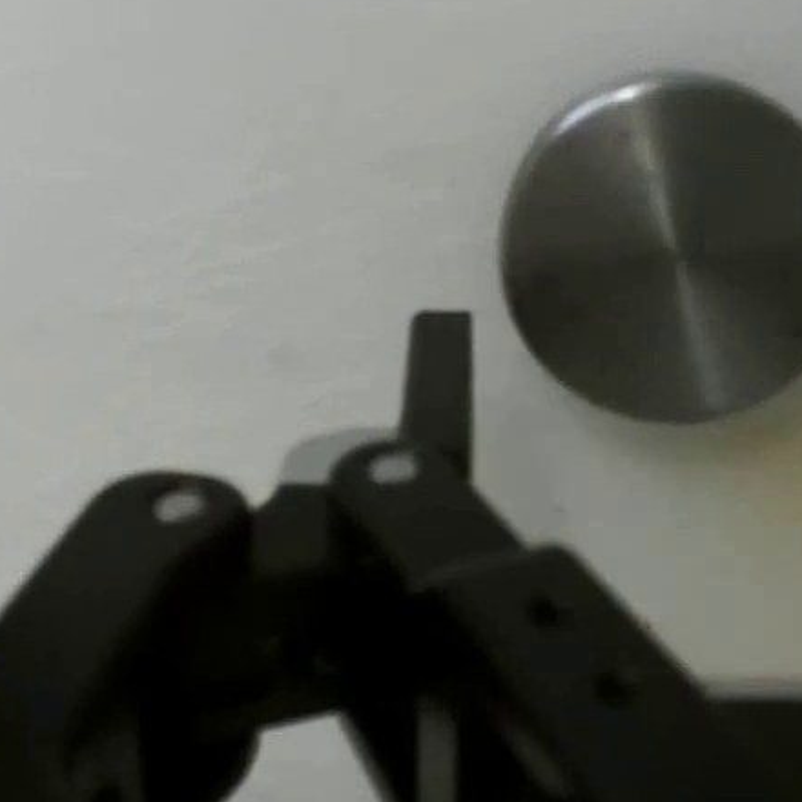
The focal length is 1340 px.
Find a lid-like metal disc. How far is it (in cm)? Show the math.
Pixel: (680, 250)
Edge pixels: (678, 73), (678, 423)
Size in the image = 423 - 73 = 350 px
True size: about 4.4 cm
Distance = focal length * true size / size in the image = 1340 * 4.4 / 350 = 16.8 cm
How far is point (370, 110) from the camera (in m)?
0.18
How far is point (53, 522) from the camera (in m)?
0.20
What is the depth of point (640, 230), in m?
0.17
